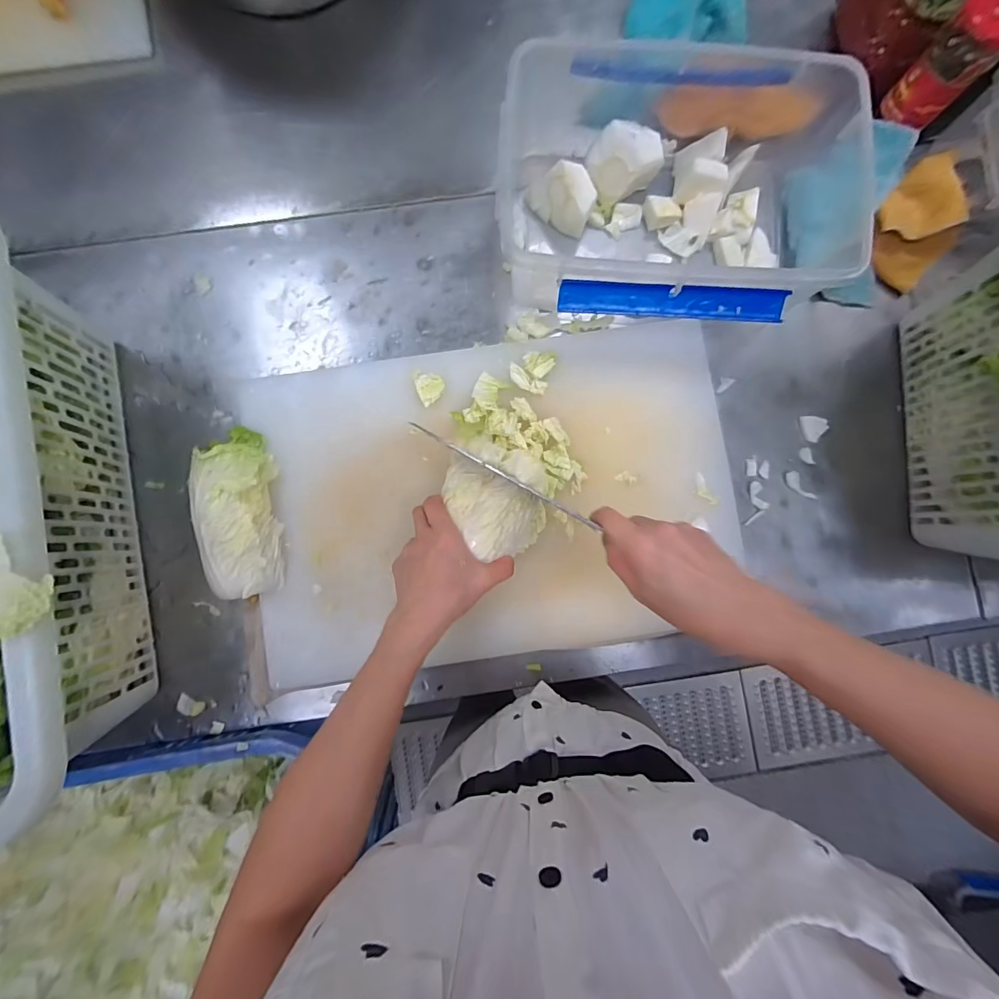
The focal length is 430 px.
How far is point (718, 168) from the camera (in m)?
0.423
